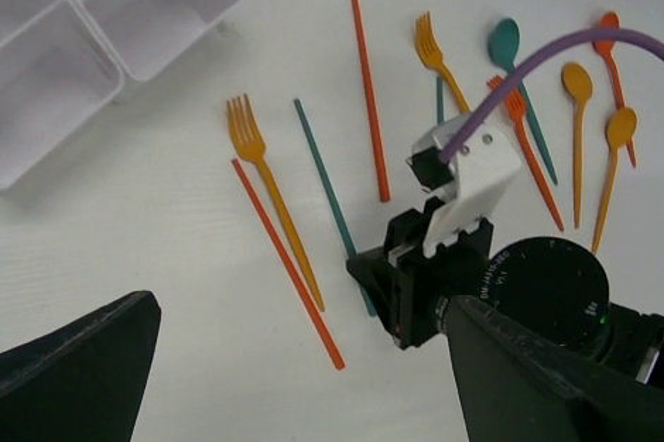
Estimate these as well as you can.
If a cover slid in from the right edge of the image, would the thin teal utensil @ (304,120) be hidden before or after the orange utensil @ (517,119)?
after
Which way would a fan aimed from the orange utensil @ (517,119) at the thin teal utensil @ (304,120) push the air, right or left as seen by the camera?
left
